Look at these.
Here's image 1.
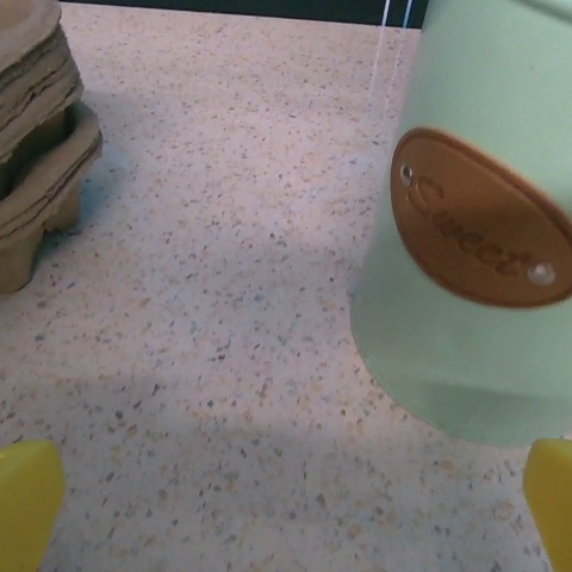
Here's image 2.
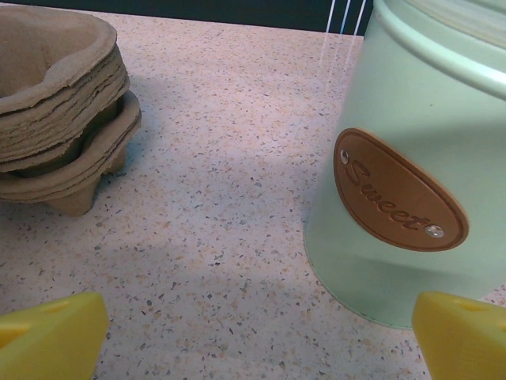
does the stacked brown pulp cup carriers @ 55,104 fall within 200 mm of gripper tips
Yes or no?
yes

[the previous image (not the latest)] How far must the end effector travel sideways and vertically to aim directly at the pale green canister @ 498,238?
Jog 47 mm to the right and 36 mm up.

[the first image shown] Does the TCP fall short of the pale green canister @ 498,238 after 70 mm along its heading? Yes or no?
no

